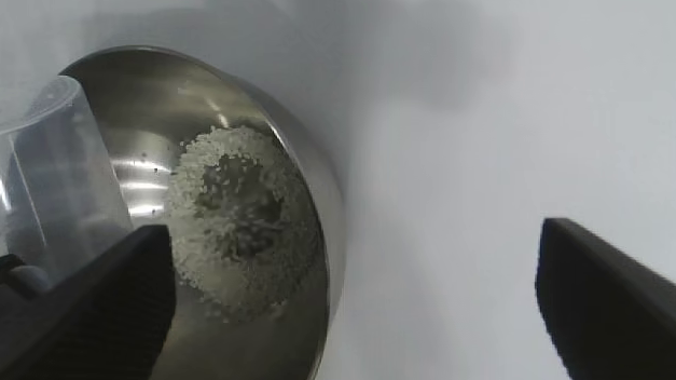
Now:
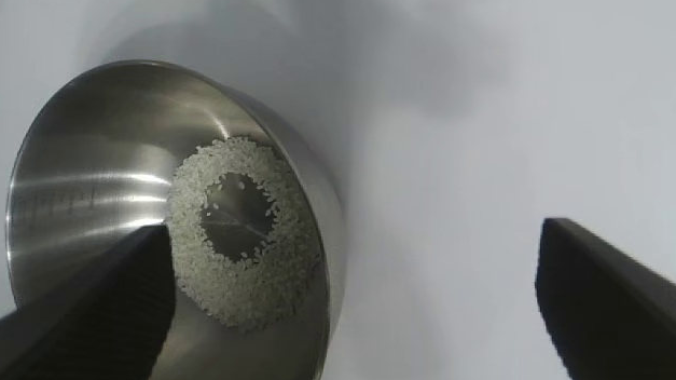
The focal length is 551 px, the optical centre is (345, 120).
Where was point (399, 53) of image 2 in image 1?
[399, 39]
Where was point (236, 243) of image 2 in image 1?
[236, 229]
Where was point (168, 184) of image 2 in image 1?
[168, 171]
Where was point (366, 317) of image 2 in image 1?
[366, 304]
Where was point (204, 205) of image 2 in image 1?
[204, 192]
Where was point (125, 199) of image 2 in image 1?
[124, 186]
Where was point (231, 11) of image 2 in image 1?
out of view
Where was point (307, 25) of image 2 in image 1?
[306, 10]
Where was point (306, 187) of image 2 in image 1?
[305, 174]
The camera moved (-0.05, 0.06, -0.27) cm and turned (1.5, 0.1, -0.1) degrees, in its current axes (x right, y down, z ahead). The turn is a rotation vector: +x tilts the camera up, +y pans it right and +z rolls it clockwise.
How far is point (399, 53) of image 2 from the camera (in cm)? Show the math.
Match in image 1: (399, 39)
Lens distortion: small
With the camera's turn undone = (399, 39) rotated by (-1.5, -0.1, 0.1) degrees = (398, 54)
Shift in x = 398 − 399 = -1 px, too small to triangulate
Depth by eye ≈ 31.2 cm
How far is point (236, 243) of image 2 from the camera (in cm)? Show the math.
Match in image 1: (236, 229)
Lens distortion: small
With the camera's turn undone = (236, 229) rotated by (-1.5, -0.1, 0.1) degrees = (234, 244)
Shift in x = 234 − 236 = -2 px, too small to triangulate
Depth by eye ≈ 34.4 cm
